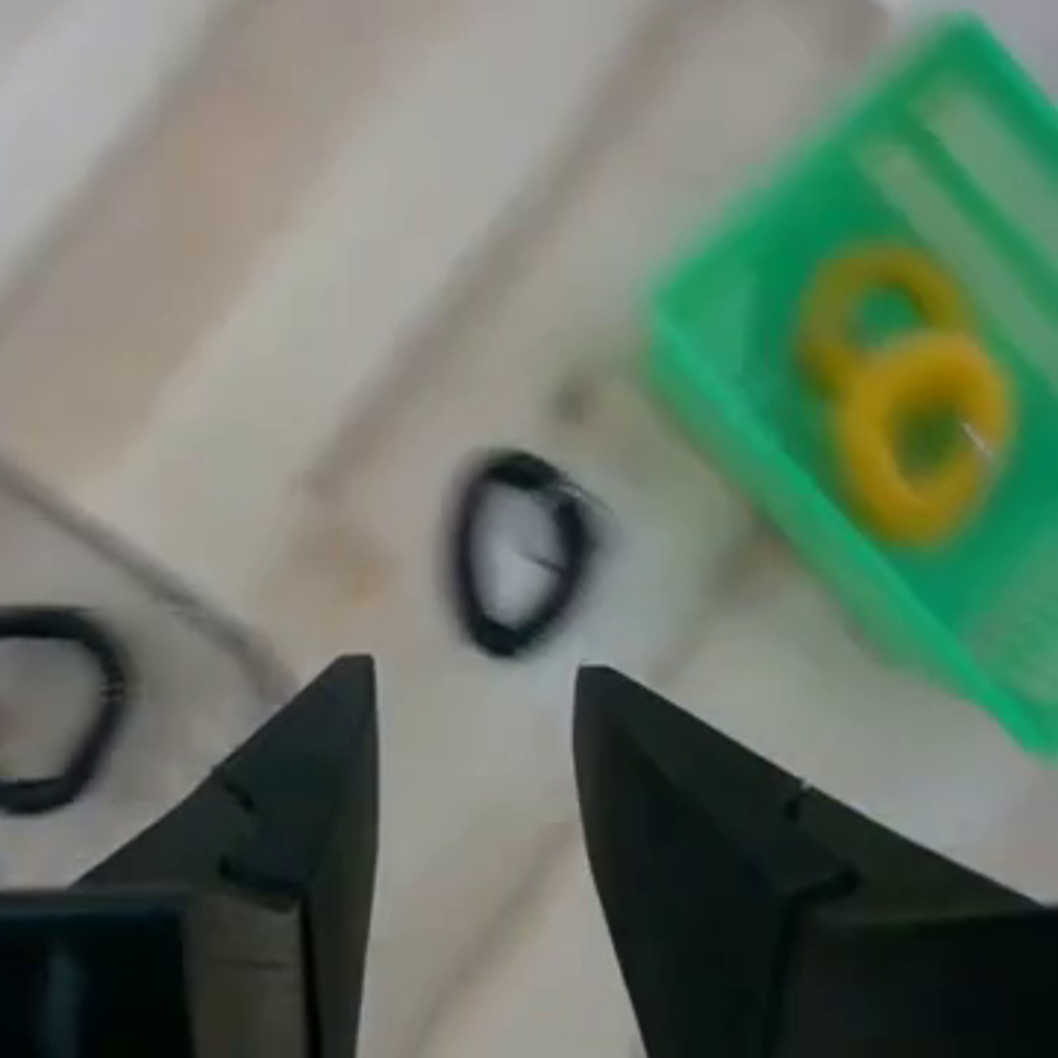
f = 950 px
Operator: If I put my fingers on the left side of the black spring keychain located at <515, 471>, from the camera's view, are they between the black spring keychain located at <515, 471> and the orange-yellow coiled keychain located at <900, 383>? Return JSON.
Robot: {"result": "no"}
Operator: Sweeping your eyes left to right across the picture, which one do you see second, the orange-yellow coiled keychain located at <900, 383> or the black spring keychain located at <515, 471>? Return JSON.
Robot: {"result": "the orange-yellow coiled keychain"}
